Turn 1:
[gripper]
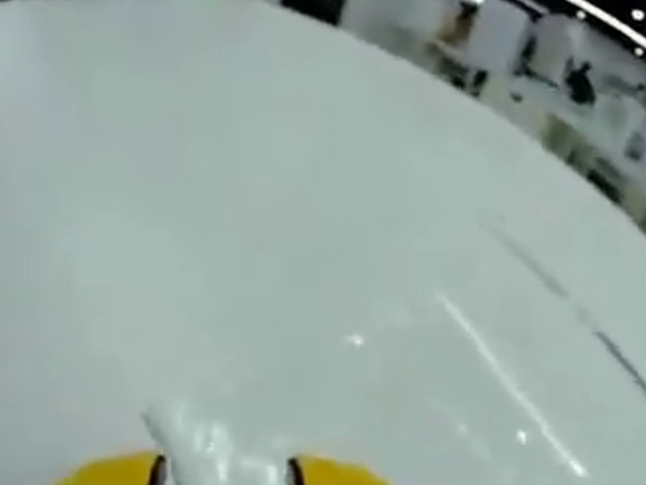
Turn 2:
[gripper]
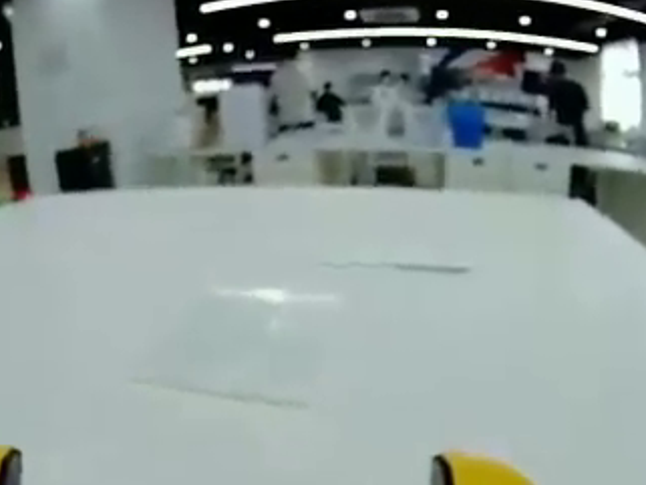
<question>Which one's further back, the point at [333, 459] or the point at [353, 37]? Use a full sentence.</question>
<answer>Of the point at [333, 459] and the point at [353, 37], the one sitting further away is the point at [353, 37].</answer>
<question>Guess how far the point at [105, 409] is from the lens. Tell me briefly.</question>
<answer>The point at [105, 409] sits 31.9 centimeters from the camera.</answer>
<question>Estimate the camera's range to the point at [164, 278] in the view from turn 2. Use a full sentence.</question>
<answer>The image puts the point at [164, 278] in the view from turn 2 at a depth of 61.4 centimeters.</answer>
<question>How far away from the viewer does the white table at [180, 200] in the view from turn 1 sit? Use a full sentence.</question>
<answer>In camera coordinates, the white table at [180, 200] in the view from turn 1 has a depth of 27.1 centimeters.</answer>
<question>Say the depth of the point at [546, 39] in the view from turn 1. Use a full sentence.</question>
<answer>The camera sees the point at [546, 39] in the view from turn 1 at a depth of 322.5 centimeters.</answer>
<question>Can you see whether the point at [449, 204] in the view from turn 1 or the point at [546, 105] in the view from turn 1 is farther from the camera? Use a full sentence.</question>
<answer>Of the point at [449, 204] in the view from turn 1 and the point at [546, 105] in the view from turn 1, the one sitting further away is the point at [546, 105] in the view from turn 1.</answer>
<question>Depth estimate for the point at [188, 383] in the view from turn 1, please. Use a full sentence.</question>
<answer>The distance between the lens and the point at [188, 383] in the view from turn 1 is 17.2 centimeters.</answer>
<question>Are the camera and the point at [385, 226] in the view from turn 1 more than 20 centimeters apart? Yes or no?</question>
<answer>Yes.</answer>
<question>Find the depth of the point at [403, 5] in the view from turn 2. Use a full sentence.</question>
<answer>The distance from the camera to the point at [403, 5] in the view from turn 2 comes out to 525.8 centimeters.</answer>
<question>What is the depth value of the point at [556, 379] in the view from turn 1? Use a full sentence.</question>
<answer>The point at [556, 379] in the view from turn 1 lies at roughly 26.9 centimeters from the camera.</answer>
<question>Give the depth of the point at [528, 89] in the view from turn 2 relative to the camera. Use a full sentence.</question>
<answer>From the lens, the point at [528, 89] in the view from turn 2 is about 467.2 centimeters away.</answer>
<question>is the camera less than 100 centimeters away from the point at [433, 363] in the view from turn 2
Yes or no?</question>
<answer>Yes.</answer>
